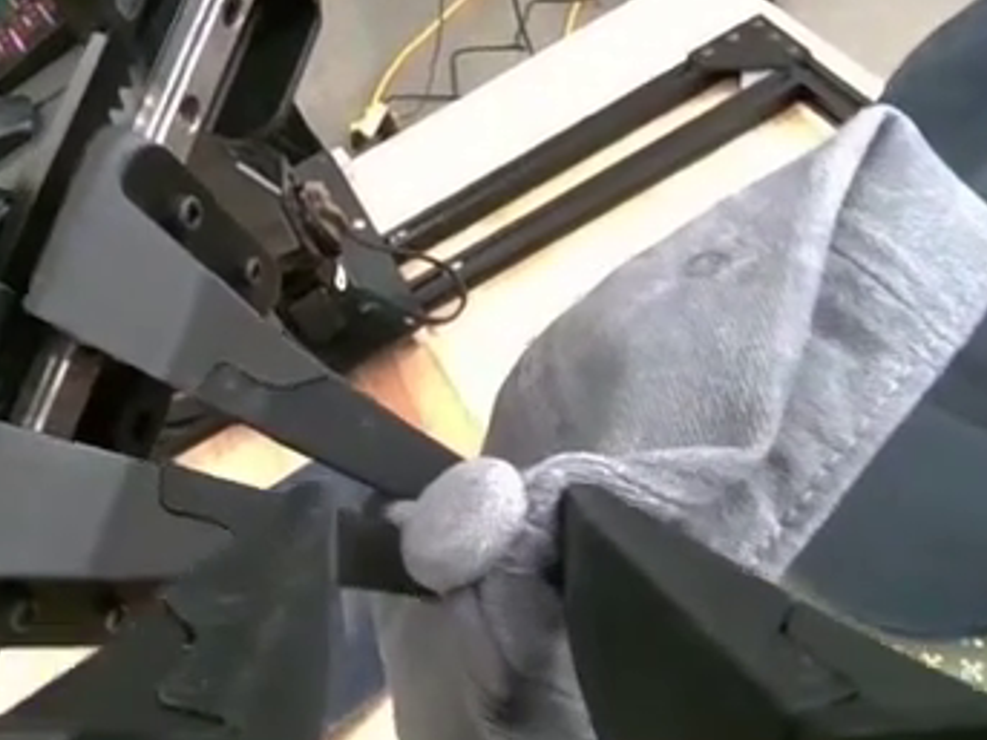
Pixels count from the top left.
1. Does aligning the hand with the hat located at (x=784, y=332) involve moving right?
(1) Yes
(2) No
(1) Yes
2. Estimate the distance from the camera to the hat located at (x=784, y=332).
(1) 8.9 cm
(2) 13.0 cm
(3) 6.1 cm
(2) 13.0 cm
